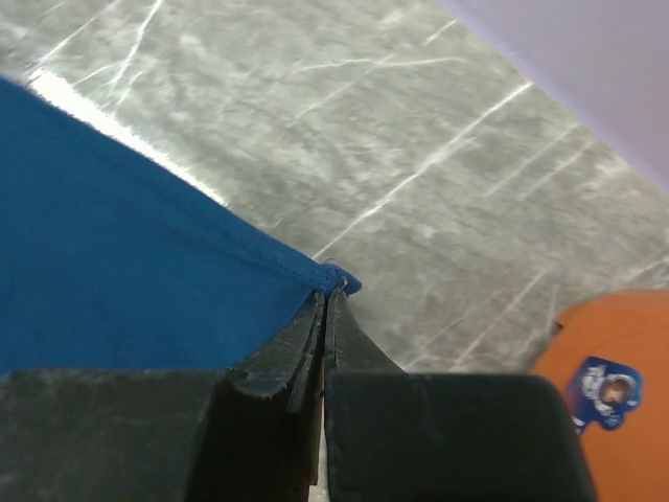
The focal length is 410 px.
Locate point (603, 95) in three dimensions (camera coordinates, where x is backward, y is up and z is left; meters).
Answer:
(-0.294, 0.110, -0.189)

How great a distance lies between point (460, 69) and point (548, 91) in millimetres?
67

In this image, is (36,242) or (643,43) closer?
(36,242)

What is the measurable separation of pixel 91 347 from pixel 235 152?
15.2 centimetres

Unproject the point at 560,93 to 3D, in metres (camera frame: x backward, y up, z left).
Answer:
(-0.291, 0.111, -0.156)

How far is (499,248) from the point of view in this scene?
0.931 ft

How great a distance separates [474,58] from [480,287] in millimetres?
159

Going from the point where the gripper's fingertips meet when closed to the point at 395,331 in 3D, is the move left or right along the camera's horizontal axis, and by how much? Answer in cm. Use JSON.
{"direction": "right", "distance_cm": 4.0}

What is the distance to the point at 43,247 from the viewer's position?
0.822ft

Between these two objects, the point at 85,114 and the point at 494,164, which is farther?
the point at 494,164

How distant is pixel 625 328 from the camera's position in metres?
0.22

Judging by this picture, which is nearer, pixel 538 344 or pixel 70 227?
pixel 70 227

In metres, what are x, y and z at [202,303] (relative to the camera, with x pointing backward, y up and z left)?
(-0.263, -0.035, 0.090)

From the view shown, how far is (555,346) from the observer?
0.25m

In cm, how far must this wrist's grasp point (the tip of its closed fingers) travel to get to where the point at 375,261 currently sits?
12.5

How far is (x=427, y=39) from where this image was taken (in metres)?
0.28

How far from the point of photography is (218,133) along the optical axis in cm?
25.8

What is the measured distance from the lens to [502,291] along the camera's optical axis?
0.930ft

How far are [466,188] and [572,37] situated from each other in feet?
0.44

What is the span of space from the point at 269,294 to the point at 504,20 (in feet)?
0.80

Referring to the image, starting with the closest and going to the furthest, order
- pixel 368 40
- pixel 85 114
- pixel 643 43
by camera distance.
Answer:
pixel 85 114 < pixel 368 40 < pixel 643 43

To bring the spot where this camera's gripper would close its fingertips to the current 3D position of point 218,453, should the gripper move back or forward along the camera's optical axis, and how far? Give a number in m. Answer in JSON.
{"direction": "back", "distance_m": 0.114}

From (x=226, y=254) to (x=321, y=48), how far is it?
0.15 meters

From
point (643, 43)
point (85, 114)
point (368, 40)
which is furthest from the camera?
point (643, 43)

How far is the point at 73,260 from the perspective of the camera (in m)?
0.25

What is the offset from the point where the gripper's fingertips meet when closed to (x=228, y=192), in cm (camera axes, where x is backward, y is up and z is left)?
(-10.9, 5.3, 6.6)

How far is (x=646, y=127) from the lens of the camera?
0.981 ft
